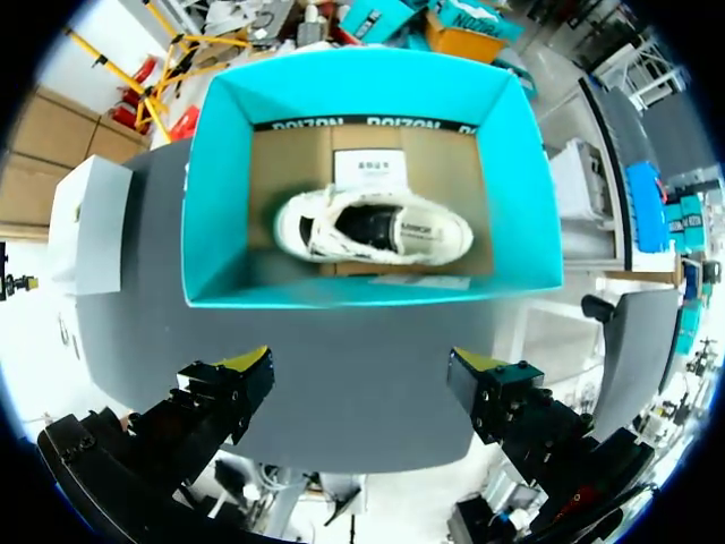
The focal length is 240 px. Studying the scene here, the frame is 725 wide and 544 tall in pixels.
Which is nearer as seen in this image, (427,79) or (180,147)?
(427,79)

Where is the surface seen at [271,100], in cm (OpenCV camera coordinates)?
(-13.0, -24.1, 26.3)

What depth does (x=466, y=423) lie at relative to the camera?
1.163 feet

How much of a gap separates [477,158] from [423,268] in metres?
0.213

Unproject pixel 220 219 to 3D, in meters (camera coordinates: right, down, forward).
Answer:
(-0.178, -0.062, 0.259)

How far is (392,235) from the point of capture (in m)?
0.281

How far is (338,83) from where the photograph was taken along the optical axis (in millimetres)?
245

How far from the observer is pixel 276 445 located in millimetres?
351

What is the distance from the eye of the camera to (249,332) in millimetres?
348

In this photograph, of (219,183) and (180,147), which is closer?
(219,183)

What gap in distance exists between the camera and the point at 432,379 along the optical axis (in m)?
0.351

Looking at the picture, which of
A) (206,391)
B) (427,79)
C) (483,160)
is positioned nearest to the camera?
(206,391)

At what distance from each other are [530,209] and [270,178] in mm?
375

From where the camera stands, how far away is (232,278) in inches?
11.38

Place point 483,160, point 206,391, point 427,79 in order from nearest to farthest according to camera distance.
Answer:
point 206,391 → point 427,79 → point 483,160

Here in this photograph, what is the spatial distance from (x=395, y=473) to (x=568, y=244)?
24.64 inches

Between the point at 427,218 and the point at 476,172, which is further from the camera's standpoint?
the point at 476,172

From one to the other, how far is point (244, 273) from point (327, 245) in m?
0.151

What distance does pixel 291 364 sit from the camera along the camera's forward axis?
1.144 feet

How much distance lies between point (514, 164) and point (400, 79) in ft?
0.621

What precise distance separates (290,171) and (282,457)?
0.531 meters

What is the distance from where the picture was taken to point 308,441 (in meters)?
0.351

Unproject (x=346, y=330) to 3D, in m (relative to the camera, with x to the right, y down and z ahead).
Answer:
(-0.024, 0.091, 0.349)
